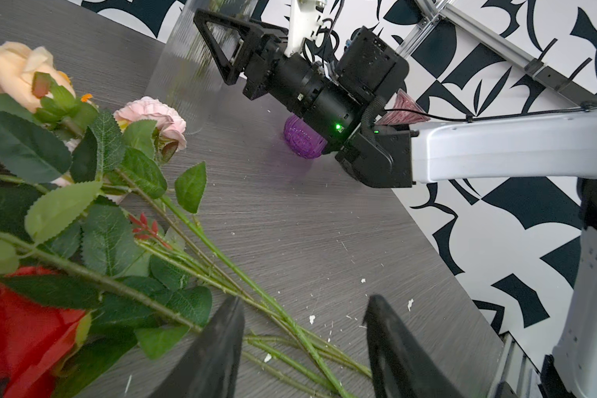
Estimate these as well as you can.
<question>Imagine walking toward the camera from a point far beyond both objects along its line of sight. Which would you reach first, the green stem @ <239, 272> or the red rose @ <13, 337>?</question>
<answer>the green stem</answer>
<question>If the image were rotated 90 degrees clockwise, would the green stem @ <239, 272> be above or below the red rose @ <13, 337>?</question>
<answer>below</answer>
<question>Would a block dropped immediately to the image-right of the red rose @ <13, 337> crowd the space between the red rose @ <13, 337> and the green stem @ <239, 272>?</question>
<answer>yes</answer>
